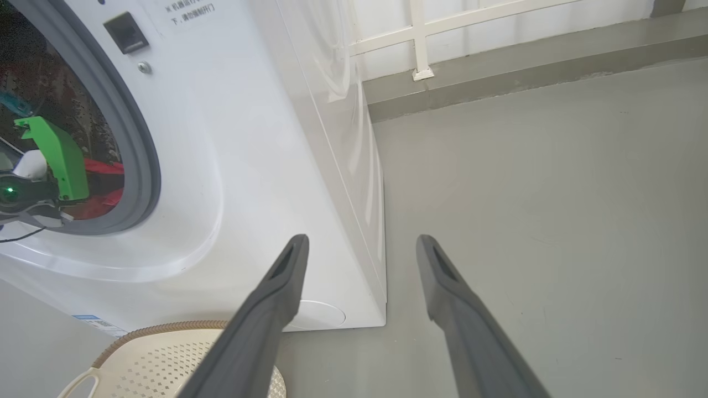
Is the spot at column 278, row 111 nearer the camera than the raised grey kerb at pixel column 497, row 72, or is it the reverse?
spot at column 278, row 111
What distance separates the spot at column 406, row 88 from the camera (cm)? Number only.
89.0
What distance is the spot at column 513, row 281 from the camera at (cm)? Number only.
42.6
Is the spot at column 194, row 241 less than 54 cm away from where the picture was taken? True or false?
true
